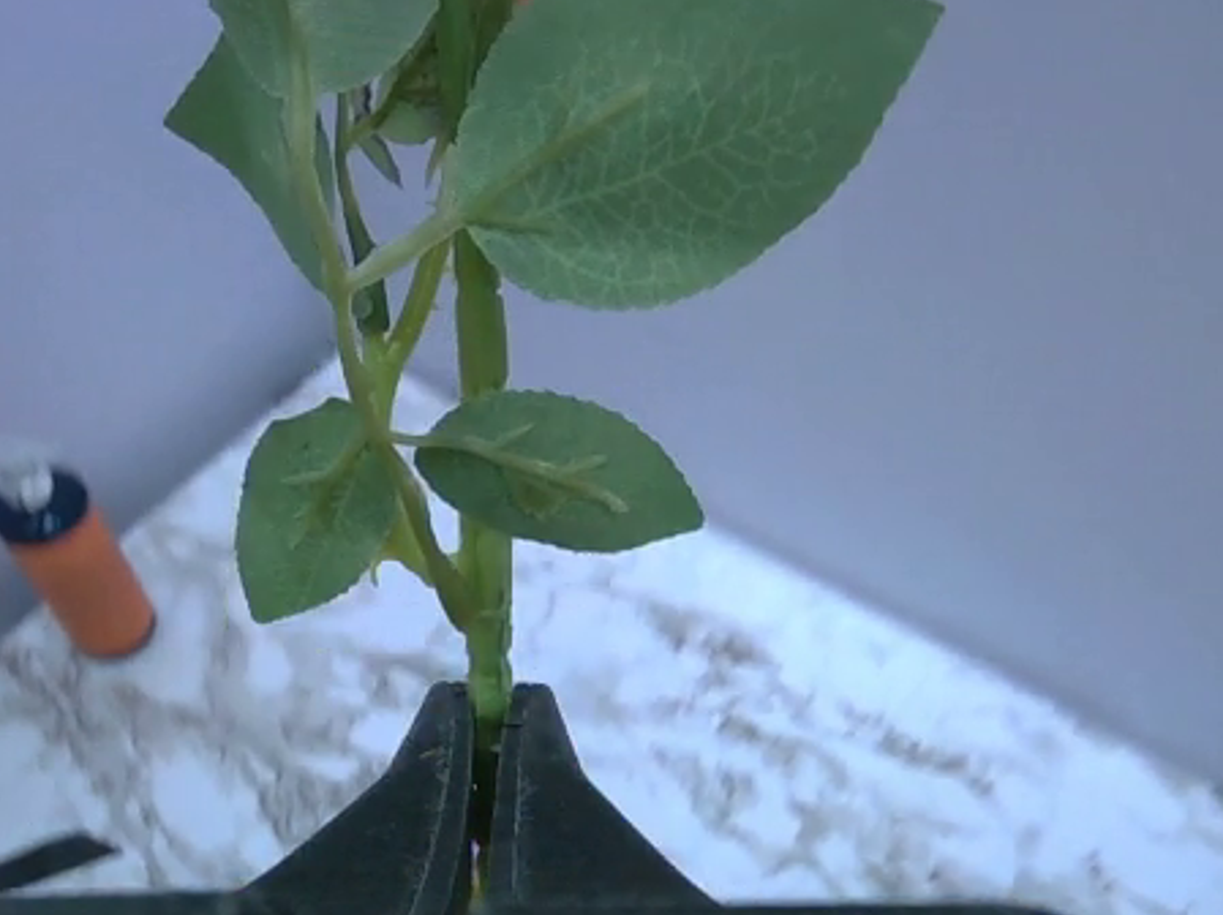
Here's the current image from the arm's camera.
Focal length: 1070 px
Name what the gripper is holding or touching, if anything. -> A green plant stem
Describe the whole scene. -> Black gripper jaws are closed around a green plant stem with several broad, veined leaves. Behind it is a white marbled surface with brownish-grey markings, bordered by plain bluish-grey walls. An orange cylindrical object with a dark top stands on the left, slightly blurred.
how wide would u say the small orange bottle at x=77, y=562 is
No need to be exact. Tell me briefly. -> I'd estimate 5 centimeters.
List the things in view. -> Leafy green stem, orange cylinder with dark top, black gripper jaws, marbled surface, bluish-grey walls
